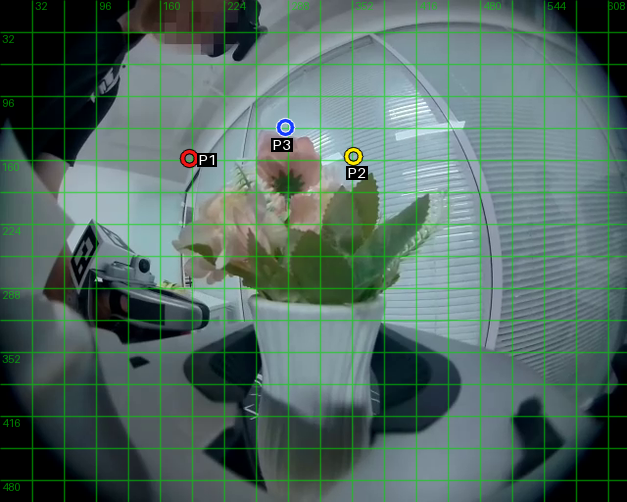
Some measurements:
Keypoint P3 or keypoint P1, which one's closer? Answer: keypoint P3
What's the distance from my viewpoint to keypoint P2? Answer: 0.500 meters
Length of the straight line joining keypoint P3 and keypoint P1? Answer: 2.833 meters
